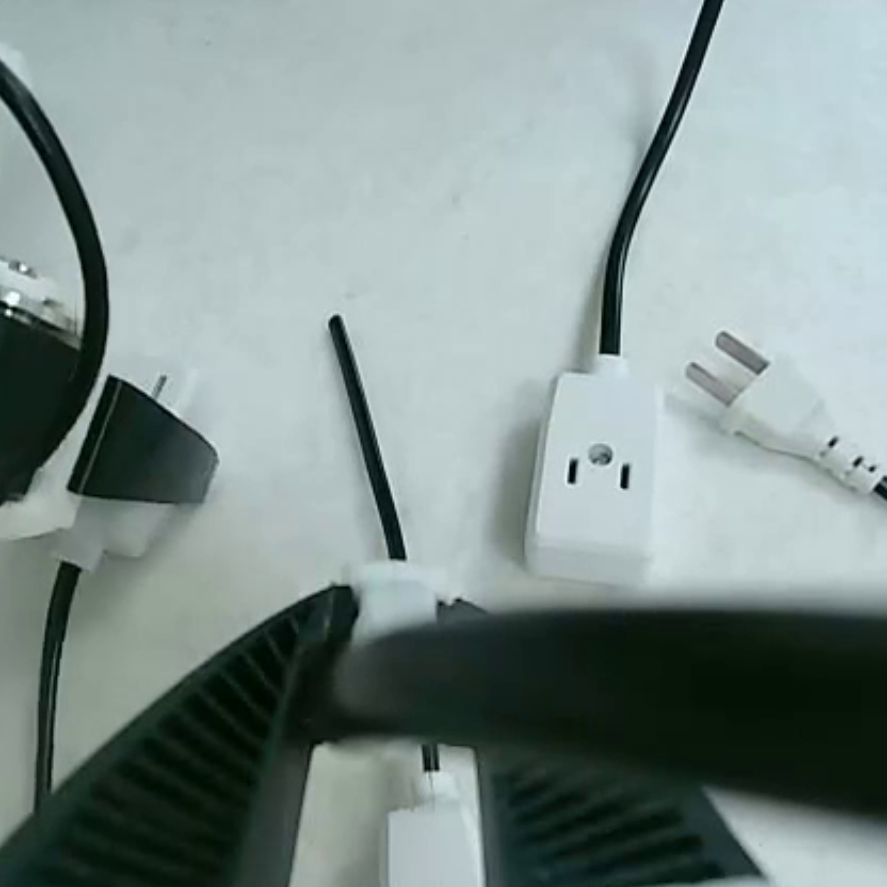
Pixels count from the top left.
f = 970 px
Q: The corded socket length?
A: 213 mm
B: 104 mm
C: 25 mm
D: 51 mm
A: D
Q: Work out how far the loose plug is from the camera's viewpoint.
A: 117 mm
B: 224 mm
C: 432 mm
A: B
Q: depth of the corded socket
A: 396 mm
B: 219 mm
A: B
Q: How much jaw opening does the corded socket require?
A: 7 mm
B: 4 mm
C: 14 mm
D: 26 mm
A: D
